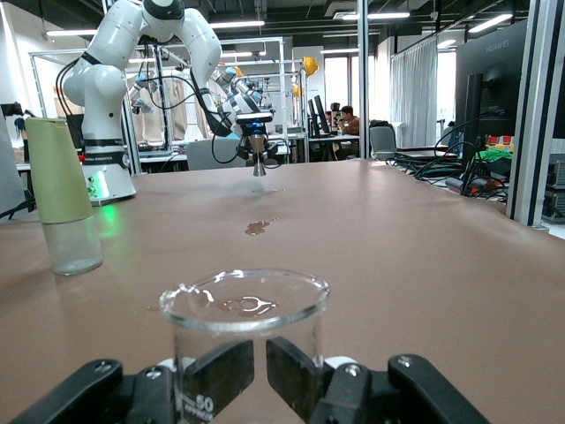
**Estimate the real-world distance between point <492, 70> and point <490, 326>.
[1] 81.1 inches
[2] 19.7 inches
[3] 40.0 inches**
3

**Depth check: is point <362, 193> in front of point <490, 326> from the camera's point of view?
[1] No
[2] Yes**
1

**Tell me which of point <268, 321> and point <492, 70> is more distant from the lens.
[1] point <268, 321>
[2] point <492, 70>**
2

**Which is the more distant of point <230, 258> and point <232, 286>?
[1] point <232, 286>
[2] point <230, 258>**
2

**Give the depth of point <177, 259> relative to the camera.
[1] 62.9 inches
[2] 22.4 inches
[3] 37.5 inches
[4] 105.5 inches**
2

